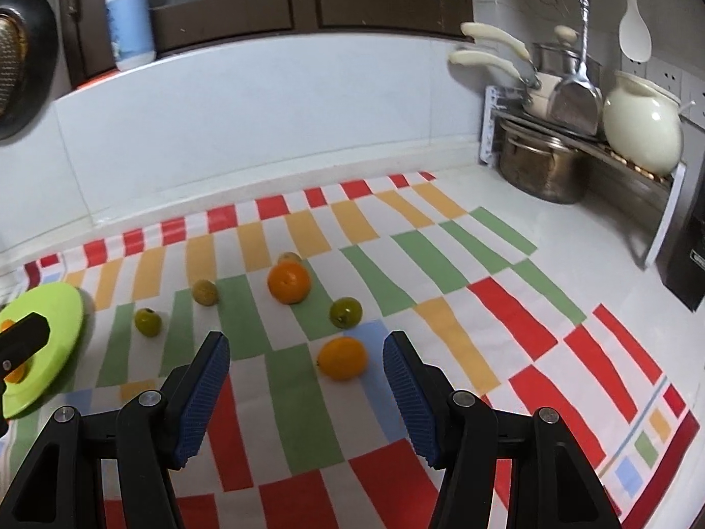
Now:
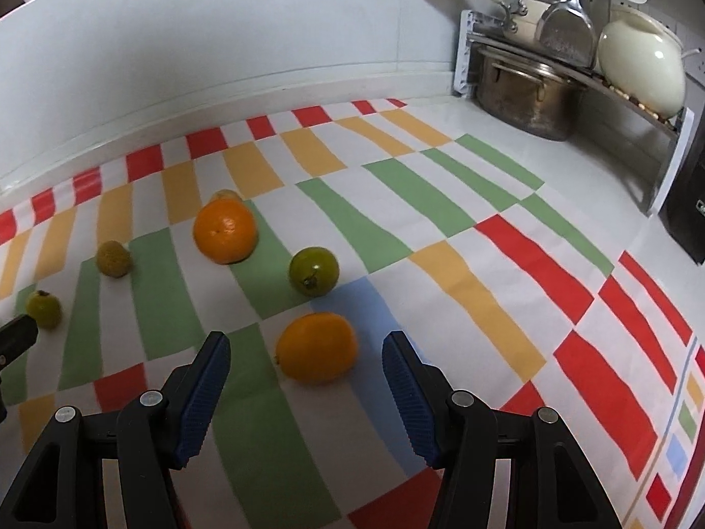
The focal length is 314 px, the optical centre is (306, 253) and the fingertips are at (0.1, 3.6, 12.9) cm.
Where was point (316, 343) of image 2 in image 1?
[341, 353]
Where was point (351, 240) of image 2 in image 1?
[374, 293]
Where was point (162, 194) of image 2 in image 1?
[238, 246]
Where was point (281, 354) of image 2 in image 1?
[320, 360]
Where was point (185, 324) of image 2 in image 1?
[258, 340]
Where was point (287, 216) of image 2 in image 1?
[332, 273]
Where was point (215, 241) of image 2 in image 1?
[282, 288]
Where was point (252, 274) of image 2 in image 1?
[305, 312]
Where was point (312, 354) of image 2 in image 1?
[338, 359]
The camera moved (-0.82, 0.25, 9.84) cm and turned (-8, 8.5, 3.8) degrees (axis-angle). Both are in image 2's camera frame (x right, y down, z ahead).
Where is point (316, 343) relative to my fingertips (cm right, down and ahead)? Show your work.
Same point in image 1: (341, 353)
Lens distortion: too large to triangulate
Depth ≈ 13.1 cm
Right of the camera = (x − centre x) × depth / focal length = (316 − 306) × 13.1 / 314 = 0.4 cm
Down from the camera = (y − centre y) × depth / focal length = (343 − 253) × 13.1 / 314 = 3.8 cm
Offset = (right, down, depth) − fingertips = (0.4, 3.8, 13.1) − (0.1, 3.6, 12.9) = (0.3, 0.2, 0.2) cm
Between the fingers? yes
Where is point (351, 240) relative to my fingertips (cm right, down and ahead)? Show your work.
Same point in image 1: (374, 293)
Lens distortion: too large to triangulate
Depth ≈ 21.2 cm
Right of the camera = (x − centre x) × depth / focal length = (351 − 306) × 21.2 / 314 = 3.0 cm
Down from the camera = (y − centre y) × depth / focal length = (240 − 253) × 21.2 / 314 = -0.9 cm
Offset = (right, down, depth) − fingertips = (3.0, -0.9, 21.2) − (0.1, 3.6, 12.9) = (2.9, -4.5, 8.3) cm
Between the fingers? no
